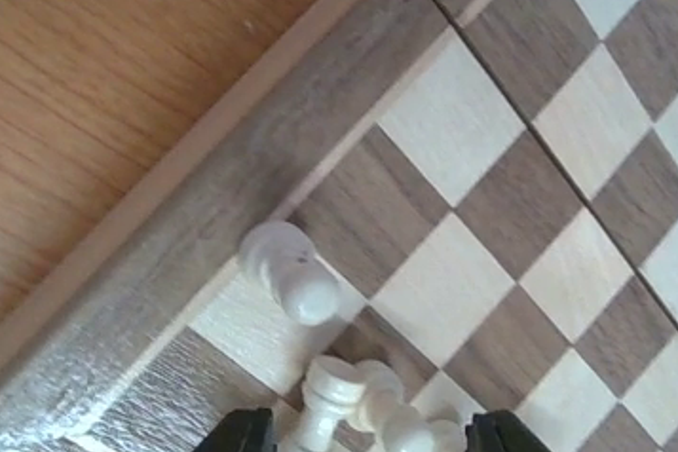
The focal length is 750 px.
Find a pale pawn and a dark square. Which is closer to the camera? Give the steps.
Pale pawn: pixel (278, 255), depth ≈ 14.8 cm
Dark square: pixel (523, 202), depth ≈ 18.7 cm
Depths: 14.8 < 18.7
Closer to the camera: pale pawn
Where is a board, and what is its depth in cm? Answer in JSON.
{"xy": [534, 160], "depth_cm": 18.6}
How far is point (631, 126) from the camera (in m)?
0.197
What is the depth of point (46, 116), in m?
0.159
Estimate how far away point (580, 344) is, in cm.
20.9
